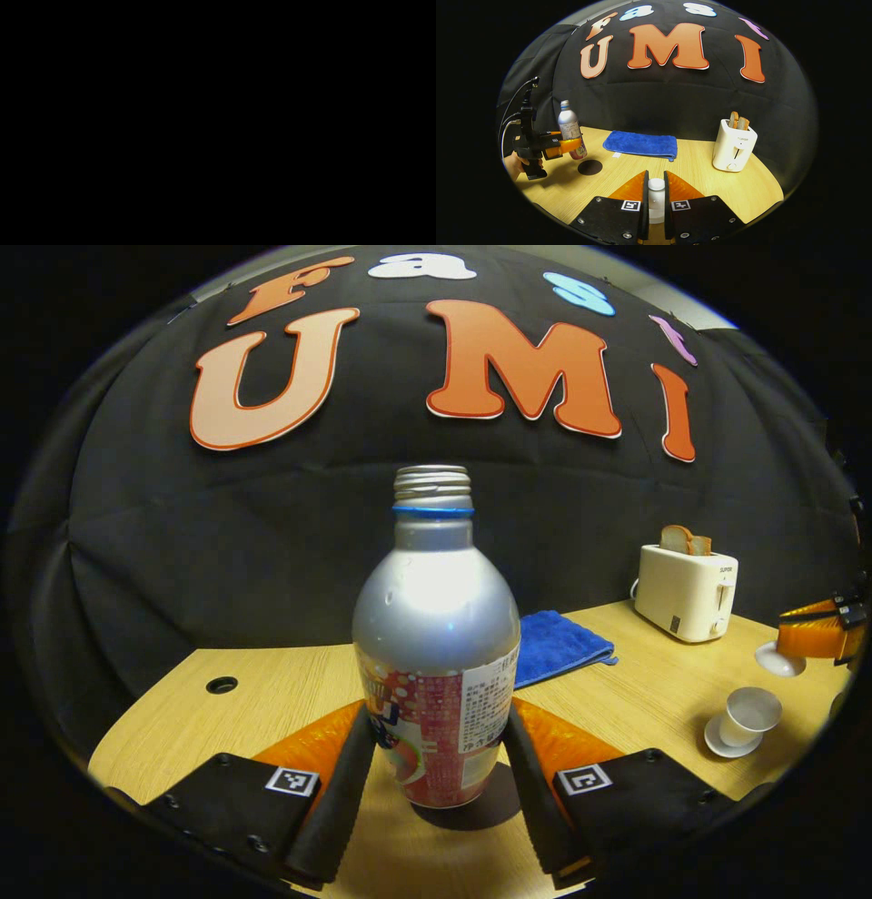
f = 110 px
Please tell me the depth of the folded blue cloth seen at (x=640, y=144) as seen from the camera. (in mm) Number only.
458

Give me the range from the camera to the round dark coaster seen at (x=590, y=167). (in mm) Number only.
297

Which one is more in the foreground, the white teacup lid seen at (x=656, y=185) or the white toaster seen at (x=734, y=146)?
white teacup lid

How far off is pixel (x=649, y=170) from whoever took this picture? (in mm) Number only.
321

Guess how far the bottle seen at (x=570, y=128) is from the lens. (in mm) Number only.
197

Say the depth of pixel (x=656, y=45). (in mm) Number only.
365

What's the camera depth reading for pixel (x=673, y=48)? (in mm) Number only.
352

